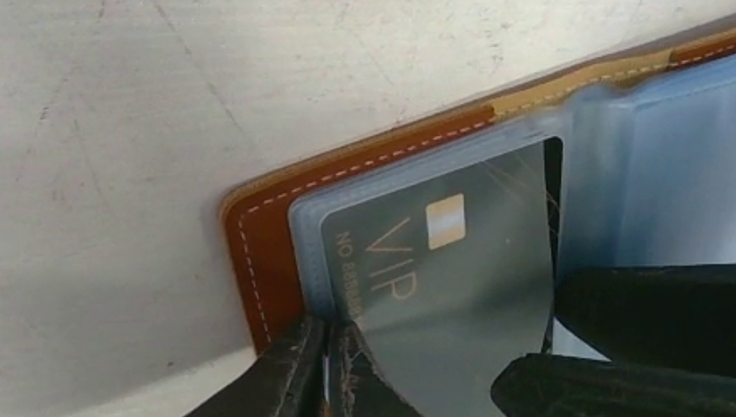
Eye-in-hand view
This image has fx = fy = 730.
> Which has the larger depth value, pixel <257, 86> or pixel <594, 219>?
Pixel <594, 219>
> Find which of pixel <237, 226> and pixel <583, 131> lies farther from the camera.
Pixel <583, 131>
> Find out if pixel <121, 244> is farther than 200 mm from the camera
(Y/N)
N
> Estimate depth: pixel <652, 382>. Measure in mm.
Approx. 132 mm
> What is the direct line distance between pixel <583, 131> and pixel <257, 86> in mm?
Approx. 74 mm
> Please give distance of pixel <236, 95> from pixel <652, 382>. Measure in mm.
Approx. 90 mm
> Measure pixel <237, 226> to pixel <594, 219>, straight line. Measure in mm.
Approx. 84 mm
